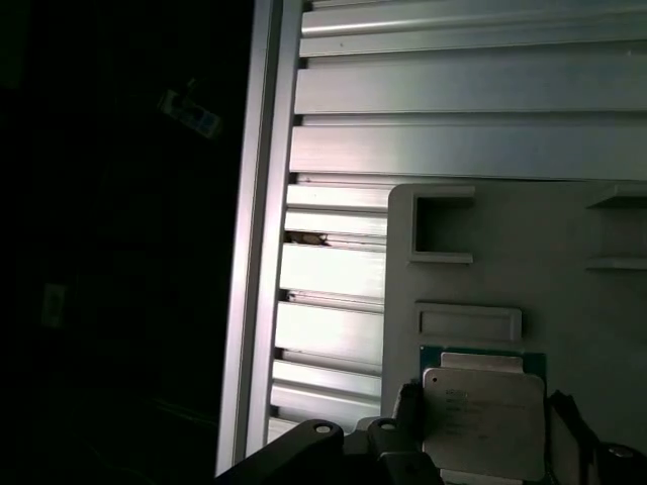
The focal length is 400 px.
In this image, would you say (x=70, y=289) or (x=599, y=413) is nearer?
(x=599, y=413)

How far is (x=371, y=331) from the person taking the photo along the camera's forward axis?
0.748 ft

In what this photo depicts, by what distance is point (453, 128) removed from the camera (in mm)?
218

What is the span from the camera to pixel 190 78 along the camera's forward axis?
4.030 ft

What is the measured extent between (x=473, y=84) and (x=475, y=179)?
52 mm

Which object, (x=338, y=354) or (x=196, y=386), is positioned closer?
(x=338, y=354)

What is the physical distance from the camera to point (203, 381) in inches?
45.91

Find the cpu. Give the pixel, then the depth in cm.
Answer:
(483, 410), 15.8 cm

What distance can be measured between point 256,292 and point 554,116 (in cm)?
19.0

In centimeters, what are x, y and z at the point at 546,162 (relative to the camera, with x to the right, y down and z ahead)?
(11.4, -4.5, 20.2)

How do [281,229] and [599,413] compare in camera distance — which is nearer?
[599,413]

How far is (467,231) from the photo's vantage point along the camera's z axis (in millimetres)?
208

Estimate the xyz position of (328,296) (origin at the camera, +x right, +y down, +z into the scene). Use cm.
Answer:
(0.4, 2.7, 23.7)

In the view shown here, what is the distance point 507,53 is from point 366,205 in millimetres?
109

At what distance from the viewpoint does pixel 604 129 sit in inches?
7.66

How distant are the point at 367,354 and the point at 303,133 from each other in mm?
136

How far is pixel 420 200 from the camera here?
206 millimetres

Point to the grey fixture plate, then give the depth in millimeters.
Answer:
[566, 254], 191 millimeters

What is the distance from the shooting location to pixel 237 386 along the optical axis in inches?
9.63
